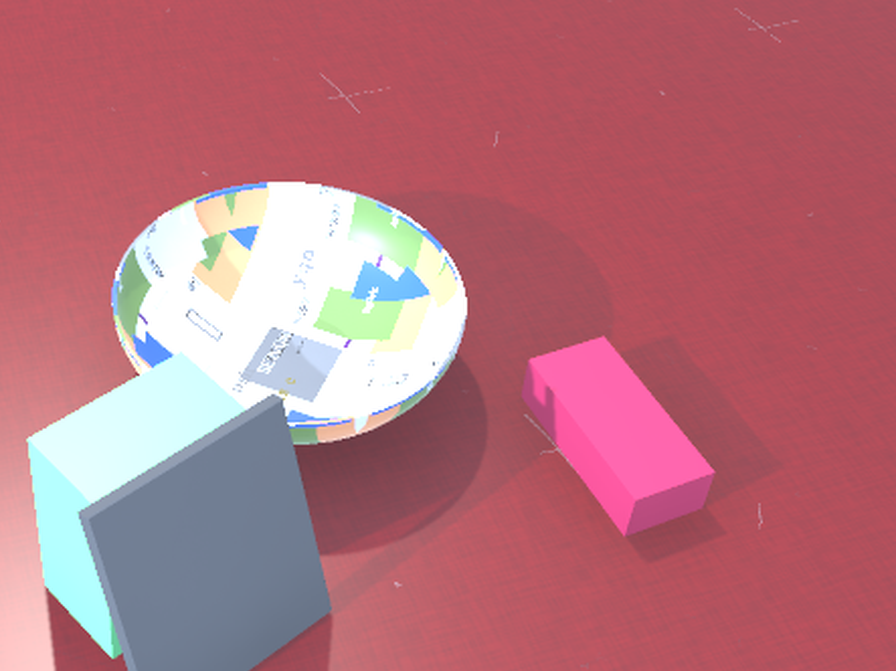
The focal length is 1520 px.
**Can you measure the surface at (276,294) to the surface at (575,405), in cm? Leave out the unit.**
14

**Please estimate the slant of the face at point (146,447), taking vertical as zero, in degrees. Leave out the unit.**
90

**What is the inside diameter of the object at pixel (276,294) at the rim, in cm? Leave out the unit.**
14

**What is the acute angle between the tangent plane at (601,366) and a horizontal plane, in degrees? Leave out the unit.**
0

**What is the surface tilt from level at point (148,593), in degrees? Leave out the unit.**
69

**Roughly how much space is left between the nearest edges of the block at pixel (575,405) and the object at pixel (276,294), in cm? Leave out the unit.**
3

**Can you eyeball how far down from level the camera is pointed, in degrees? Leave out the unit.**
44

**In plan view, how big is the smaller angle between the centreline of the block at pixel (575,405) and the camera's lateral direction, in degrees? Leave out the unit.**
62

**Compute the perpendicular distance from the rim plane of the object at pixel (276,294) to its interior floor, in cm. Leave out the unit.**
4

